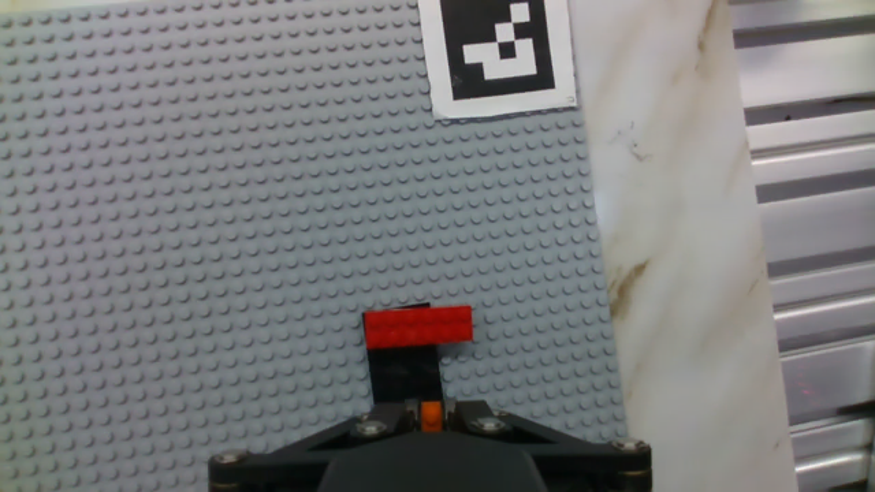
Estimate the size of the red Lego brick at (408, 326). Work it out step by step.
Actual span ≈ 4.8 cm
Edges: (366, 330), (472, 322)
Apparent span = √((472 - 366)² + (330 - 322)²) = 106 px
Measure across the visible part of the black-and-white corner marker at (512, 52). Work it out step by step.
Actual span ≈ 7.1 cm
Edges: (425, 61), (571, 47)
Apparent span = √((571 - 425)² + (61 - 47)²) = 147 px
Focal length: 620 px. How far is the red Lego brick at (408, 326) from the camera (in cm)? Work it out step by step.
Depth = focal length · actual span / apparent span = 620 · 4.8 / 106 = 28.1 cm
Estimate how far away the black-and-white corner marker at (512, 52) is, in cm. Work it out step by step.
Depth = focal length · actual span / apparent span = 620 · 7.1 / 147 = 29.9 cm
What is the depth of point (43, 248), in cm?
26.7
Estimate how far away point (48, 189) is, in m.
0.266
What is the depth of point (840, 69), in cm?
32.7
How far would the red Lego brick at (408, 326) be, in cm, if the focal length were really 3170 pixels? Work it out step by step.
Depth = focal length · actual span / apparent span = 3170 · 4.8 / 106 = 143.5 cm
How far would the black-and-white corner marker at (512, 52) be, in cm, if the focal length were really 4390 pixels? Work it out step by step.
Depth = focal length · actual span / apparent span = 4390 · 7.1 / 147 = 212.0 cm
